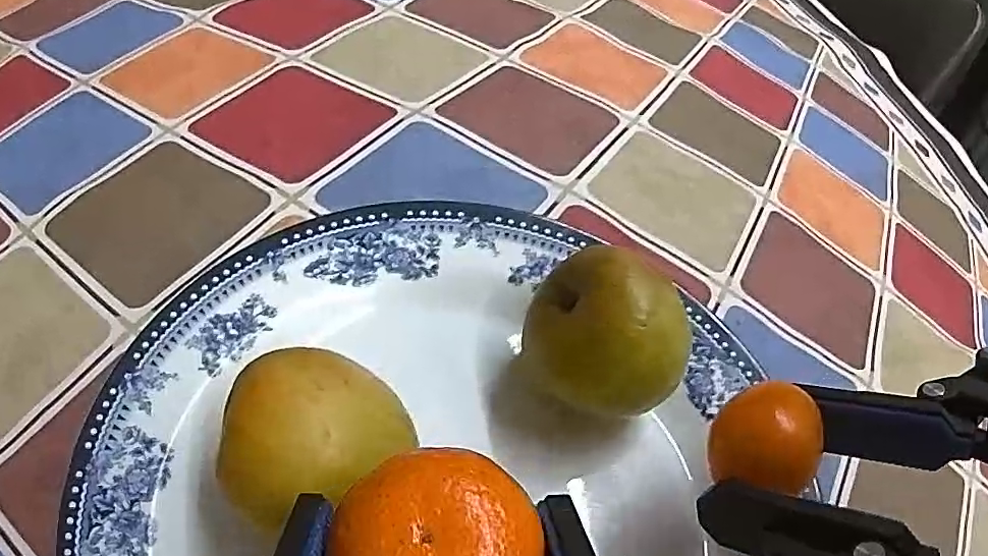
Going from the top of the image toward the bottom, which do you get to later: the greener pear at (609,329) or the yellower pear at (309,426)?
Options: the yellower pear | the greener pear

the yellower pear

Which half of the picture would contain the yellower pear at (309,426), left or right, after a flip that keeps the left and right edges where they are?
Options: right | left

left

If the greener pear at (609,329) is pushed straight away from the yellower pear at (309,426), which way does the greener pear at (609,329) slide in the image, right or left?
Options: left | right

right

